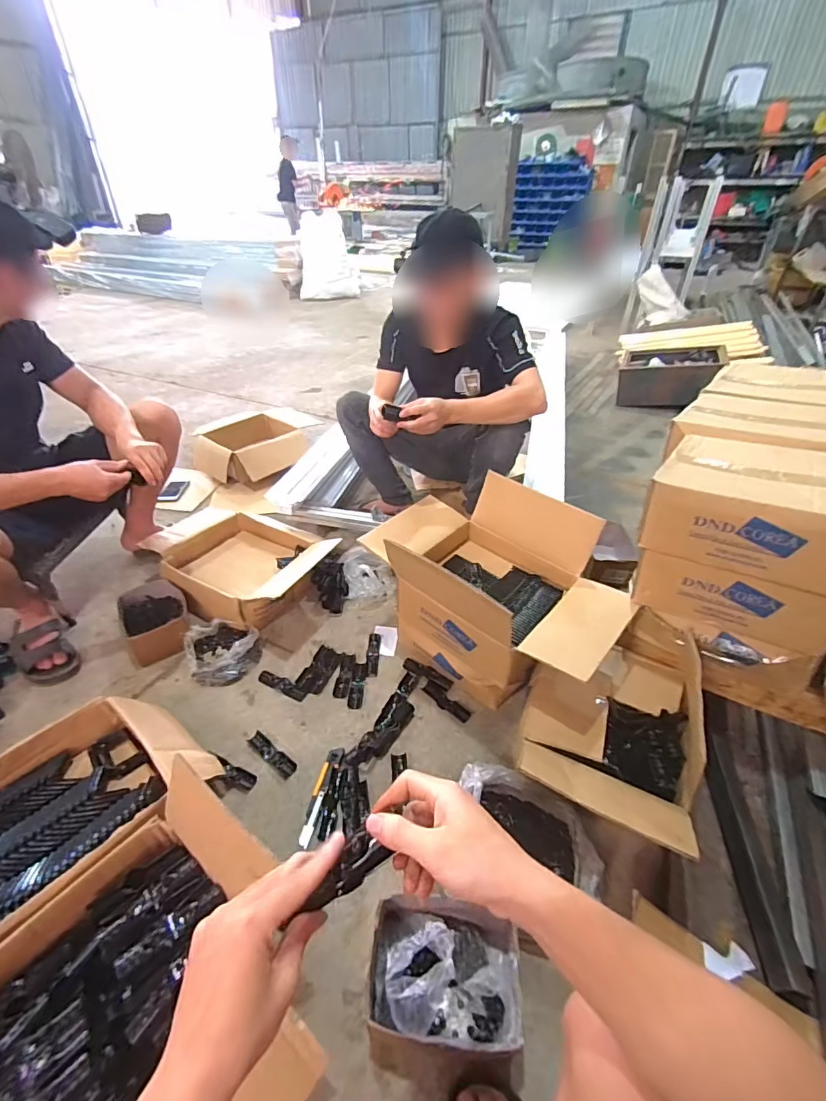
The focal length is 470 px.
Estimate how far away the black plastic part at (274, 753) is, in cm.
97.1
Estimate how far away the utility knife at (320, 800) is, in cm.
89.8
